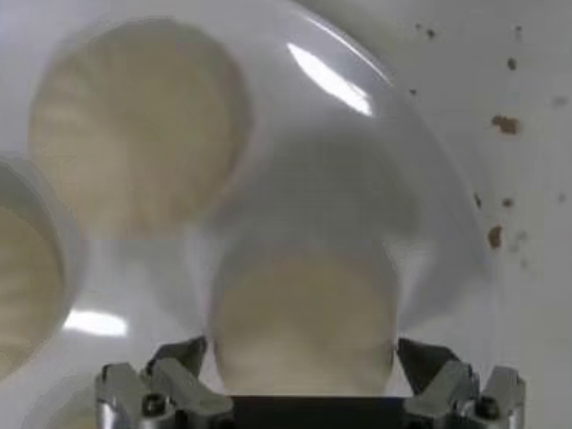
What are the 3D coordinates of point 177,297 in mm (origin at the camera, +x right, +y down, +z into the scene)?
(-49, 38, 230)

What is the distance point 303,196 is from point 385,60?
77 mm

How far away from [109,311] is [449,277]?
0.157 m

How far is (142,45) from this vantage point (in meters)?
0.213

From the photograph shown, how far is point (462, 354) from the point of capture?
0.241 meters

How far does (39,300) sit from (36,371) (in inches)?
1.59

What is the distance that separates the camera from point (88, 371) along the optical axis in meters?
0.226

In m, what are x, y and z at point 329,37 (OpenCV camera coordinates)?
(0.018, -0.074, 0.216)

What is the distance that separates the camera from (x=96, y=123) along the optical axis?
0.692 feet

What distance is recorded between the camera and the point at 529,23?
10.07 inches

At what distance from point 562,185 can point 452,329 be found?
0.094m

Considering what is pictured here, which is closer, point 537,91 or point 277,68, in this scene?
point 277,68

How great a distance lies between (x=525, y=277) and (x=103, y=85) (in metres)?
0.218

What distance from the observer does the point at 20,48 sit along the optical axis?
0.678 ft

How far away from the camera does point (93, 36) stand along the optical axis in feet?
0.691

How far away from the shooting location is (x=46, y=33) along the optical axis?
0.207 metres

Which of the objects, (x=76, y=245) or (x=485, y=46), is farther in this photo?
(x=485, y=46)

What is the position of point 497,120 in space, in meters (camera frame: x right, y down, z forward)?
(0.104, -0.046, 0.254)

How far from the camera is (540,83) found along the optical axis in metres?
0.257

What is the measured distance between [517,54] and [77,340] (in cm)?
25.0

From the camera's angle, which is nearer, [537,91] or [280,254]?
[280,254]
